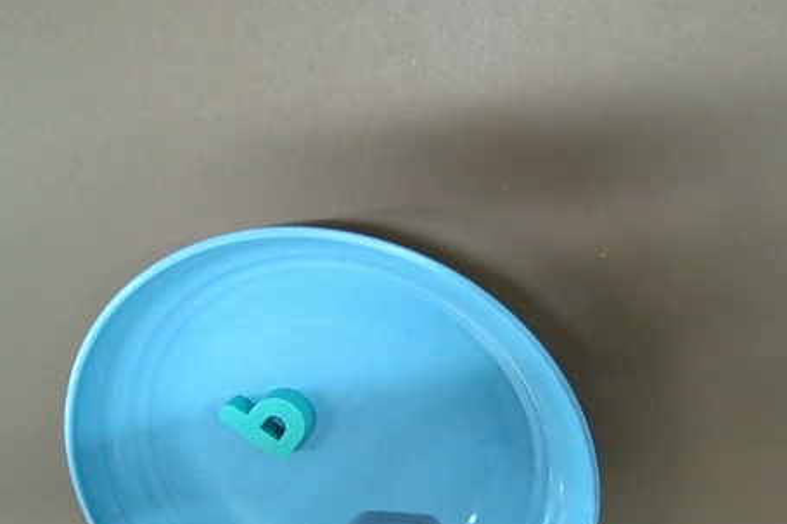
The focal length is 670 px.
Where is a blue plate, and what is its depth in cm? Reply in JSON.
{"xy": [450, 419], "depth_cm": 24.7}
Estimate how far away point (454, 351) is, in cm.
23.5
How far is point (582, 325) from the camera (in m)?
0.234
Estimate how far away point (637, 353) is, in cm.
23.5
